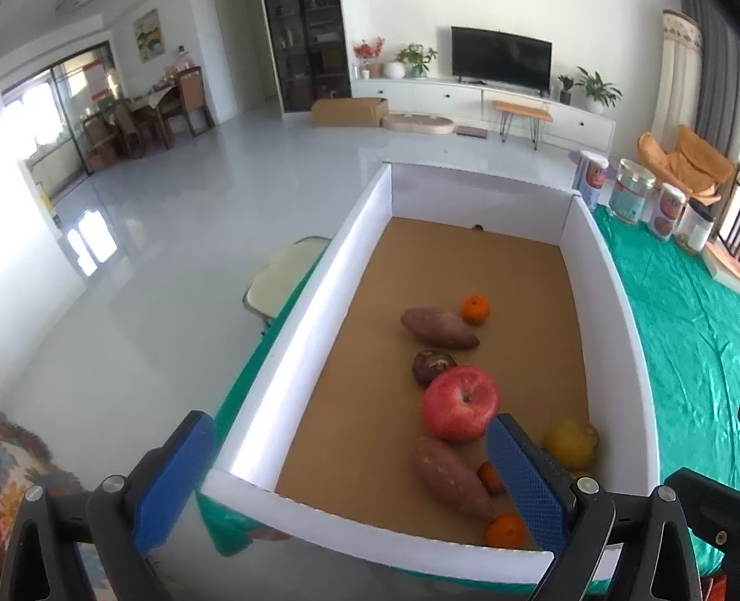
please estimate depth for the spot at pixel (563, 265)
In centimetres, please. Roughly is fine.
43 cm.
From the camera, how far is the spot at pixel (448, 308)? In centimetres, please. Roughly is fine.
38 cm, roughly.
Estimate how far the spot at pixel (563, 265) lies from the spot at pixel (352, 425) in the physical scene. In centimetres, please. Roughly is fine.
Roughly 38 cm in a straight line.
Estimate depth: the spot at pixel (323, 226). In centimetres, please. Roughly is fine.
It's 154 cm away.
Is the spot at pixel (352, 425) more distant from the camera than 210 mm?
Yep
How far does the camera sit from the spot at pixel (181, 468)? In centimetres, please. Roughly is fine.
Estimated at 7 cm.
